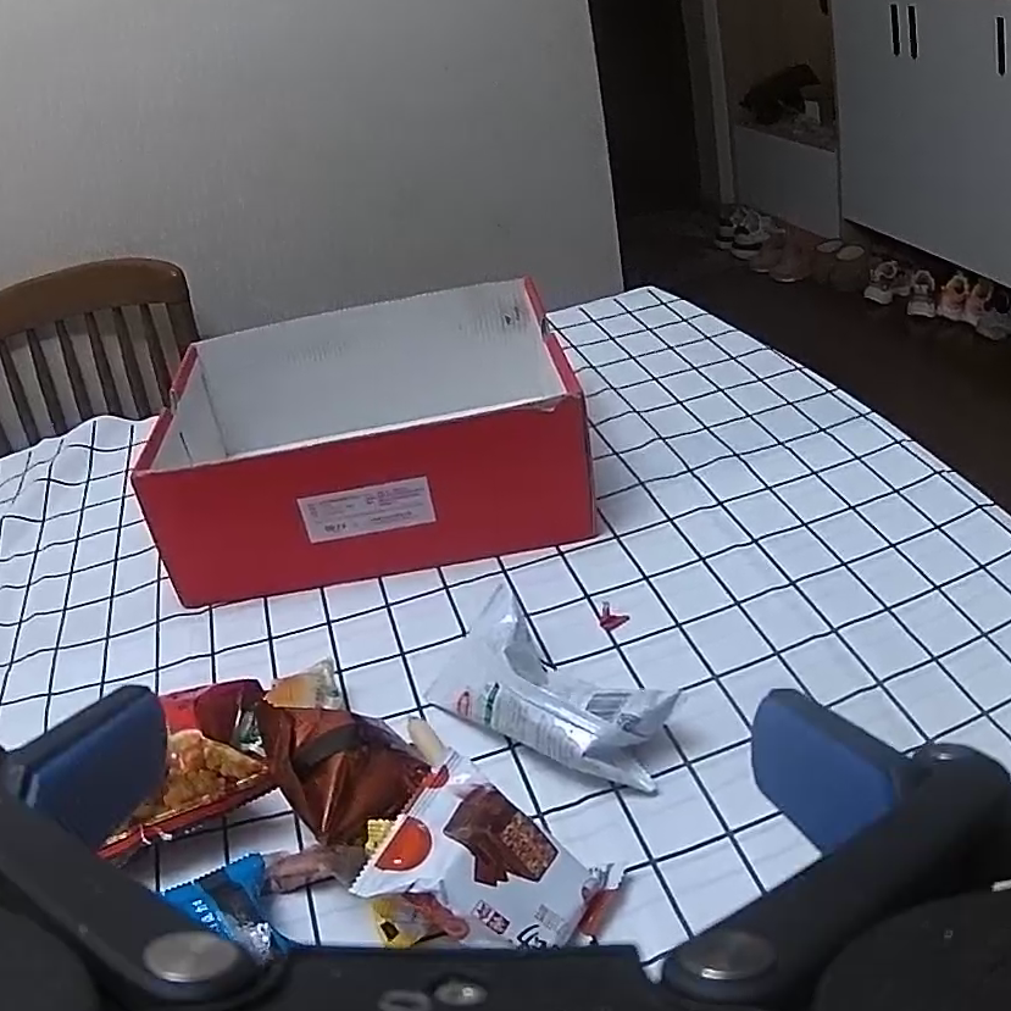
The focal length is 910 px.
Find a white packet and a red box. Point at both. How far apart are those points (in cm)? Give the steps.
White packet: at (493, 678), depth ≈ 44.1 cm
Red box: at (418, 431), depth ≈ 52.1 cm
Offset in the image plane ≈ 13.2 cm
Depth offset = 52.1 - 44.1 = 8.0 cm
Distance = sqrt(offset in the image plane^2 + depth offset^2) = sqrt(13.2^2 + 8.0^2) = 15.4 cm
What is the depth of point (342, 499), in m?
0.543
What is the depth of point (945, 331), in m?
2.310
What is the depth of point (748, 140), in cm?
300.4
